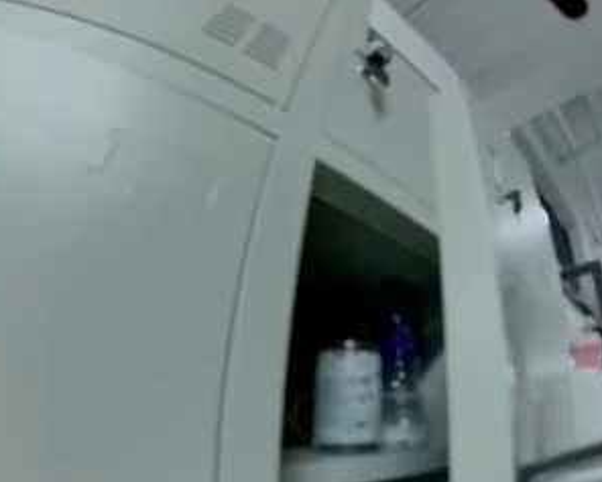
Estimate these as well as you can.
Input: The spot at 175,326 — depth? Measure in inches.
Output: It's roughly 5.2 in from the lens.
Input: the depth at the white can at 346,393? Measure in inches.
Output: About 10.4 in.
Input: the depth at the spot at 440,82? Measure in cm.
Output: Roughly 47.1 cm from the viewpoint.
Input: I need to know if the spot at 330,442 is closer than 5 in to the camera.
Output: No.
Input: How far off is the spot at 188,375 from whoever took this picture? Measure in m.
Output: 0.125 m or so.
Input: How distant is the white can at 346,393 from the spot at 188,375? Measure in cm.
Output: Approximately 18.7 cm.
